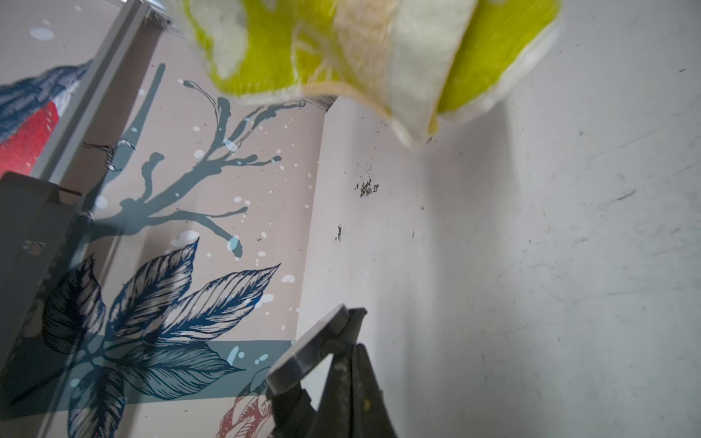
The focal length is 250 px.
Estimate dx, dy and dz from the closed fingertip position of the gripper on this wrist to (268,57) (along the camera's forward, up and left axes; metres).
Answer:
(0.028, 0.124, 0.040)

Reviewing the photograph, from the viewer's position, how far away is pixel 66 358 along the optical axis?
35.4 centimetres

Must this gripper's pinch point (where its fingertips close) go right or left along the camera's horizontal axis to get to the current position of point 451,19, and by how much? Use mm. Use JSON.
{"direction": "right", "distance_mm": 32}

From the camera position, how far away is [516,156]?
0.641 feet

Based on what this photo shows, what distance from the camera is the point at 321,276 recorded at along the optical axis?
1.467 ft

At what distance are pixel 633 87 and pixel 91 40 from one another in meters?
0.74

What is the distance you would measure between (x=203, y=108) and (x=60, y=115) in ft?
0.71

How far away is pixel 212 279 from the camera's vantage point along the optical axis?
0.47m

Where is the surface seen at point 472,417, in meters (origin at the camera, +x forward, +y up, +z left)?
(0.178, -0.138, -0.090)

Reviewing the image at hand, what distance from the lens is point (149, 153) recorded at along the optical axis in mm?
462

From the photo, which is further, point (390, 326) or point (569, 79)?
point (390, 326)

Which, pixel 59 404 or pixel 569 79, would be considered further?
pixel 59 404

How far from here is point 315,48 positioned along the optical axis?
0.395 feet

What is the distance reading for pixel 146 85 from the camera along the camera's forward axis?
0.48 m

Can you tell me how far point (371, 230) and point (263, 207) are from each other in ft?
1.00

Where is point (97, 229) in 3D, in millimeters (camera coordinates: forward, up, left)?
(401, -24, 410)

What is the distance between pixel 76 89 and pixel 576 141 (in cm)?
64.5

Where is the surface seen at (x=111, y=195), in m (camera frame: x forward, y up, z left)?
(0.420, 0.029, 0.406)

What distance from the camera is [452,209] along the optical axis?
0.776 ft

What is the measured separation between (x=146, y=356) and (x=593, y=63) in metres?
0.63

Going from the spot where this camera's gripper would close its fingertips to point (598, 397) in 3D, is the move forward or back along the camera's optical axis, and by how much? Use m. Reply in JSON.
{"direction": "forward", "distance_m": 0.034}

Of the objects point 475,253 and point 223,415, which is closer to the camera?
point 475,253

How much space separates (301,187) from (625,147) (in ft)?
1.77

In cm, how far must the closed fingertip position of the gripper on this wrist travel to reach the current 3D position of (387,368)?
19.7

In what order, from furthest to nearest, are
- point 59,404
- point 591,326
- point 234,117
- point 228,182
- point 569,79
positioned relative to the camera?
point 234,117 > point 228,182 > point 59,404 > point 569,79 > point 591,326

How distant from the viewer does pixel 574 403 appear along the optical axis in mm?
136

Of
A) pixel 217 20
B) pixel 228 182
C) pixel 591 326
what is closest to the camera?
pixel 217 20
